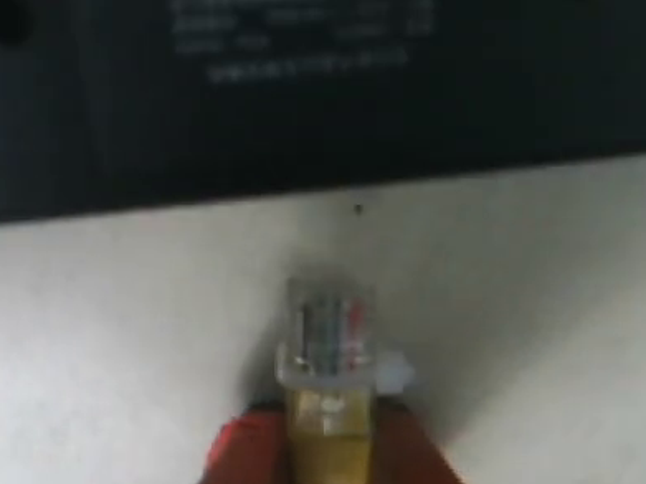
The box @ (293, 37) sits 7.7 centimeters from the camera.
Measured from the camera, pixel (564, 230) is 11.3 centimeters away.
The distance from the camera to pixel (620, 303) is 11.9 centimeters.
